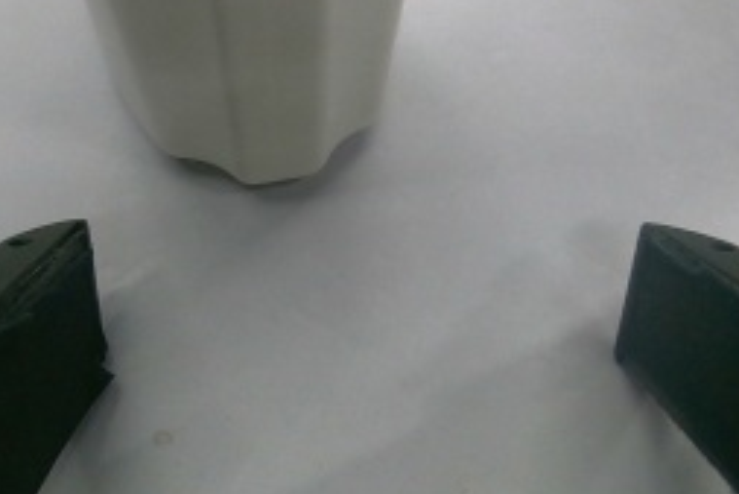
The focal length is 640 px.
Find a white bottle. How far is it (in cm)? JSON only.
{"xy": [246, 4], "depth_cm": 7.7}
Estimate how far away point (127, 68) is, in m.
0.09
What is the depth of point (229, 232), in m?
0.11
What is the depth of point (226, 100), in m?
0.09
